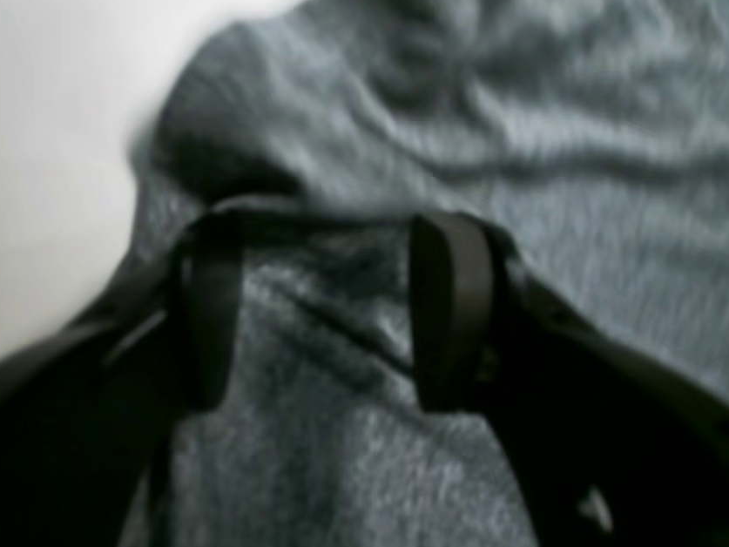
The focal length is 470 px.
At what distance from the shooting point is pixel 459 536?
0.13 meters

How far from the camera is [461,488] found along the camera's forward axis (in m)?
0.13

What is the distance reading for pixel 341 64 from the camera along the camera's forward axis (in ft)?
0.41

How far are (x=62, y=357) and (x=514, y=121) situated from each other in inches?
5.37

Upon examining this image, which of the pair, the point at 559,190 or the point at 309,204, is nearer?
the point at 309,204

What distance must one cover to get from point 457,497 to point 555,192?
0.322 feet

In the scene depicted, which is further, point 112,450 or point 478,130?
point 478,130

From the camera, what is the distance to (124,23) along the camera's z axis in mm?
99

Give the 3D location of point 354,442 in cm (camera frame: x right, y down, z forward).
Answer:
(-0.3, 4.3, 12.1)

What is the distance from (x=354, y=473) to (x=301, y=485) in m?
0.01

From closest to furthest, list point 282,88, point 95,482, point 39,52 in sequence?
point 95,482 → point 39,52 → point 282,88

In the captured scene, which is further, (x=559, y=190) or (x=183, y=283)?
(x=559, y=190)

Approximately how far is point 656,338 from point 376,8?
147 millimetres

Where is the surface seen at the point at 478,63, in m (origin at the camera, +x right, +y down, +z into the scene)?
(0.034, -0.063, 0.144)

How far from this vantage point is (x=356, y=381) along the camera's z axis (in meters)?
0.12

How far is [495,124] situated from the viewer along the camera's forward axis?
0.15 metres

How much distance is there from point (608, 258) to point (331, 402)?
0.360 feet

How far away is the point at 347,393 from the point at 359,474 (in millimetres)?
21

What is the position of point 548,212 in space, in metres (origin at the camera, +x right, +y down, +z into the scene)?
(0.058, -0.020, 0.156)

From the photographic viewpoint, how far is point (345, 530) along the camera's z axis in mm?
118

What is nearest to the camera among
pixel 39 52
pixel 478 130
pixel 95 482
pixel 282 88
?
pixel 95 482

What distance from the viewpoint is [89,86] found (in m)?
0.10

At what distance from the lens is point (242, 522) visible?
112 mm
